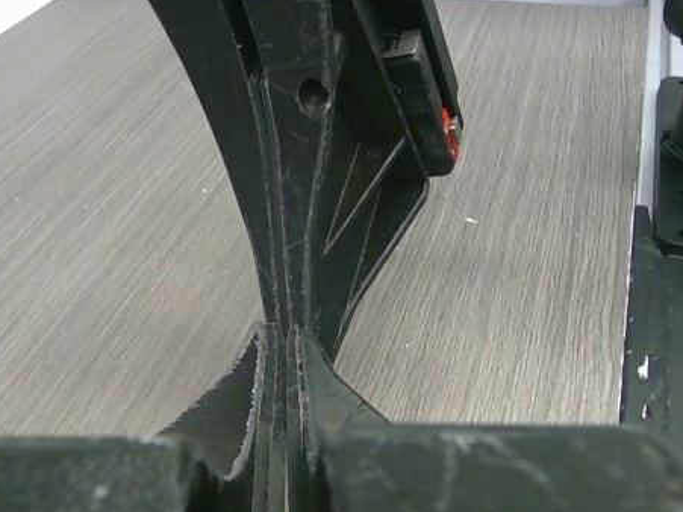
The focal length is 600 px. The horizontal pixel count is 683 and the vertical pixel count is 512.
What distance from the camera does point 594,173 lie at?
16.79 inches

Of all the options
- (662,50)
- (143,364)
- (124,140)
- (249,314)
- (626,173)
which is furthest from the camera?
(662,50)

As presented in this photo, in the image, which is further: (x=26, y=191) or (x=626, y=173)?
(x=26, y=191)

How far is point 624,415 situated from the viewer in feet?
0.96

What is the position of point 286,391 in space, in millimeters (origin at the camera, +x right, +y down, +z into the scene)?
(-9, 23, 99)

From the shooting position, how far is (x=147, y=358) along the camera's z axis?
1.087ft

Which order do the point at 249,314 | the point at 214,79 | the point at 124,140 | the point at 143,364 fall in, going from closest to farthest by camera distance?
the point at 214,79, the point at 143,364, the point at 249,314, the point at 124,140

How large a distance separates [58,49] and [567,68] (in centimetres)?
52.9

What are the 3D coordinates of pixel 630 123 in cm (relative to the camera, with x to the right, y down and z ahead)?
(21.9, -10.0, 46.7)

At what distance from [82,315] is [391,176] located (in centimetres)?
24.6

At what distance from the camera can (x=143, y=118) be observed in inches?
20.53

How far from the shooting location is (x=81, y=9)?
72.6 cm

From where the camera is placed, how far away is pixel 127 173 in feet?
1.52

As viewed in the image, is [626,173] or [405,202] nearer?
[405,202]

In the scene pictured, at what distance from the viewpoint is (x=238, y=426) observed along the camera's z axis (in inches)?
3.26

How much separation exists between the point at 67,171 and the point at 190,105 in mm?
126

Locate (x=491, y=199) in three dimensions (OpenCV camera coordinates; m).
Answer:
(0.101, -0.038, 0.413)

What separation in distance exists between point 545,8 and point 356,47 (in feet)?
1.78

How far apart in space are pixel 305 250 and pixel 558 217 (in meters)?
0.28

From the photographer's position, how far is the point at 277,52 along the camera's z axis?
0.490 ft

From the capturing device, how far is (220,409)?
0.294ft

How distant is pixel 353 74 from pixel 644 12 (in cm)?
55.0

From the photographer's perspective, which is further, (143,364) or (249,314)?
(249,314)
